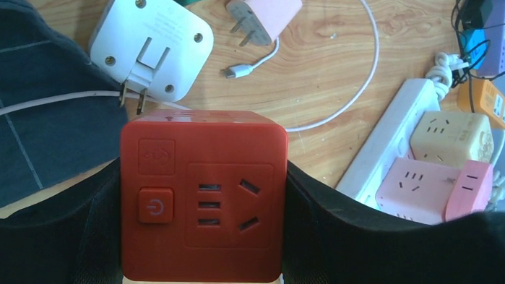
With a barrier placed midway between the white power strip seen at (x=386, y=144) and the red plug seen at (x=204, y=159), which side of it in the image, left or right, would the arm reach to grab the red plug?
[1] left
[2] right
1
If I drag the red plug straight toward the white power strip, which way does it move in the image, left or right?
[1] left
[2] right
2
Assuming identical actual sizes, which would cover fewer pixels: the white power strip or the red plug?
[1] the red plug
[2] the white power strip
2
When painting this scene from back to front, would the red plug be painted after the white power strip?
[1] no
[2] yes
2
